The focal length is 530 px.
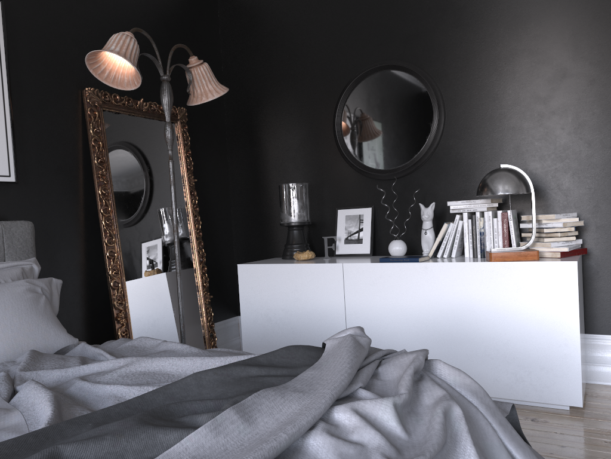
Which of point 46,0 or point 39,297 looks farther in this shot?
point 46,0

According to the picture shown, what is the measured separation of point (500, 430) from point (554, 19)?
3020 mm

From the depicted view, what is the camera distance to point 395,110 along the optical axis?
4.11 metres

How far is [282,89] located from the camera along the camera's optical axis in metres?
4.64

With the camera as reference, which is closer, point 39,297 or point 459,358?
point 39,297

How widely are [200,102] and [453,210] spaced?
1884 millimetres

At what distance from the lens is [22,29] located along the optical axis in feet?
10.7

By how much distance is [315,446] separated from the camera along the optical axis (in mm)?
1307

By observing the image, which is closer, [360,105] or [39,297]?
[39,297]

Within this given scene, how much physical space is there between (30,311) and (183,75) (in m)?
2.67

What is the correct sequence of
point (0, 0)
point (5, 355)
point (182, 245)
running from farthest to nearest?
1. point (182, 245)
2. point (0, 0)
3. point (5, 355)

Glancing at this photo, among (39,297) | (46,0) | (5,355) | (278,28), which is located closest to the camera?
(5,355)

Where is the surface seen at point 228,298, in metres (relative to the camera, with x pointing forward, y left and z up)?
(4.93, 0.71, -0.54)

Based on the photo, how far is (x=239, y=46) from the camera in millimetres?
4832

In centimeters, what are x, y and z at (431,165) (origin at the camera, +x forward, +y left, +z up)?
(402, -96, 56)

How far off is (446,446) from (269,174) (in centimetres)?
357

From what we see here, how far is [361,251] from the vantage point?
424 centimetres

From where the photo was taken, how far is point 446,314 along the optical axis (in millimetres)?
3380

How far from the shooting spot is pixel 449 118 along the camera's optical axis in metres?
3.93

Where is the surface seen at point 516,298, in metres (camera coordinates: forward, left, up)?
(3.16, -1.26, -0.35)

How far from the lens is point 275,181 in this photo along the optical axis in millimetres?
4730

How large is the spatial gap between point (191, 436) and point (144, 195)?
298 cm

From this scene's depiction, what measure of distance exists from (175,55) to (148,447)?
3.87 meters
